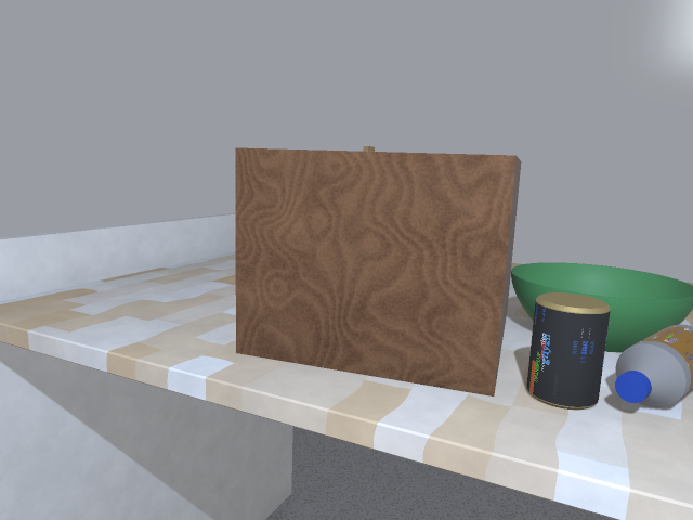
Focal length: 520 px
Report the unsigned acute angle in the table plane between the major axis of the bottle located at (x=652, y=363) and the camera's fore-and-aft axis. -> 48°
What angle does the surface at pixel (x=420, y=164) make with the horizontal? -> 90°
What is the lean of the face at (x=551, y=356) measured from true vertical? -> 0°
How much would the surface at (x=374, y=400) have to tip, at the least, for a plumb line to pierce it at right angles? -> 0°
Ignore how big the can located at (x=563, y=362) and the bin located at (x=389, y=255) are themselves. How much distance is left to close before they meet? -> 33 mm
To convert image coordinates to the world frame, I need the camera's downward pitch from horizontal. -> 10°
